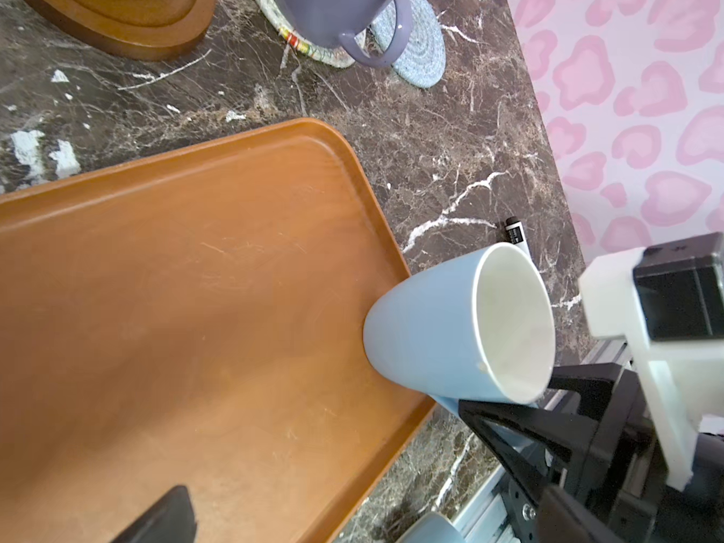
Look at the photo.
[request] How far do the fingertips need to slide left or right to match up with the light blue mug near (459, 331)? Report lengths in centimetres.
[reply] 5.1 centimetres right.
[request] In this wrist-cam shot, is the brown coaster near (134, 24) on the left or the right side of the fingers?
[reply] Left.
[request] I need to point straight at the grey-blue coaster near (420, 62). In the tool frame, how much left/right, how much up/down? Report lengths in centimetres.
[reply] 6.2 centimetres right; 12.3 centimetres up.
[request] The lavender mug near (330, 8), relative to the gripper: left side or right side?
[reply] Left.
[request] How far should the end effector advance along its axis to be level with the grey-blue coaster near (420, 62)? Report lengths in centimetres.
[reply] 35.1 centimetres.
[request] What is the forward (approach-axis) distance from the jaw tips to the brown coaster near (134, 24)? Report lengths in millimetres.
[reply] 177 millimetres.
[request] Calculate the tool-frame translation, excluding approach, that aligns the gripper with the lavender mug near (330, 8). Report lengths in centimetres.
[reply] 1.7 centimetres left; 14.3 centimetres up.
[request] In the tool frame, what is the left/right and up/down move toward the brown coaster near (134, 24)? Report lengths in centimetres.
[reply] 12.0 centimetres left; 12.5 centimetres up.
